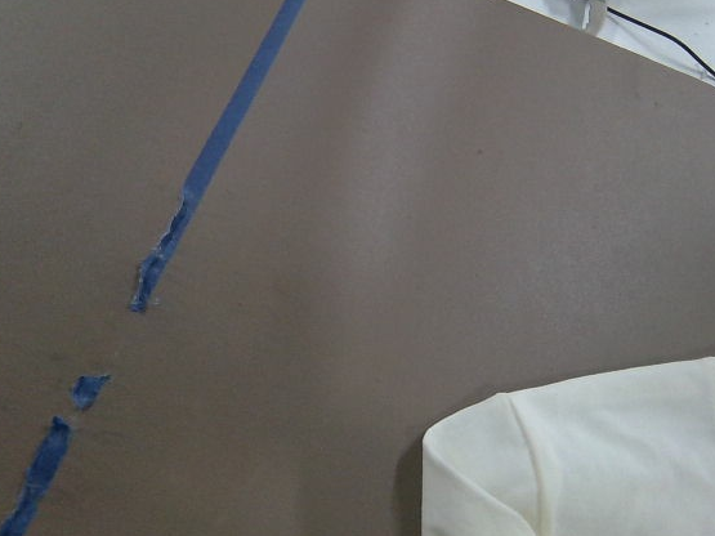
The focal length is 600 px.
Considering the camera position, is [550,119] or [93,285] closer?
[93,285]

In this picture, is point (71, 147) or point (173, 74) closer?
point (71, 147)

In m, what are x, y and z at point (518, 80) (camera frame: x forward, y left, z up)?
(0.339, -0.091, 0.106)

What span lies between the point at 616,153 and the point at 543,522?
202mm

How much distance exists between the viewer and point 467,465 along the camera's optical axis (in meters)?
0.241

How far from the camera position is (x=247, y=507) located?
0.222 meters

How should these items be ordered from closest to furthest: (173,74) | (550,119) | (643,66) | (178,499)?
(178,499) < (173,74) < (550,119) < (643,66)

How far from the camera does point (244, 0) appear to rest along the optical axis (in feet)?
1.067

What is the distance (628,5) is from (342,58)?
0.373 metres

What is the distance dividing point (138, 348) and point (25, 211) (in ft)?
0.254

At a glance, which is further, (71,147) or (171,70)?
(171,70)

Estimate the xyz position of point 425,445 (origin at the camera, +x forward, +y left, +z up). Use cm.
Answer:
(23.8, -2.7, -7.1)

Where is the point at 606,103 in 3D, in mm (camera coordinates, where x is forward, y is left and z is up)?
(345, -143, 95)

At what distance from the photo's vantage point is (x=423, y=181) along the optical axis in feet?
0.978

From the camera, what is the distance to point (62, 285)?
24.4 cm

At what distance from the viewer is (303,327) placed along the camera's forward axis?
0.255 m

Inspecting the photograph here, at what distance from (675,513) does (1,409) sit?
0.274 m

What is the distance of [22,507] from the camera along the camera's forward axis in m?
0.208

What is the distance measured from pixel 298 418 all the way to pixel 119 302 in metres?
0.086

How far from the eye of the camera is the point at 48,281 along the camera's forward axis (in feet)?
0.799

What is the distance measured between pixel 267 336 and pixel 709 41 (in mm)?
534

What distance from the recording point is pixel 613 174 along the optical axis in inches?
12.74

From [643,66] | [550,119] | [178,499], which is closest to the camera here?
[178,499]
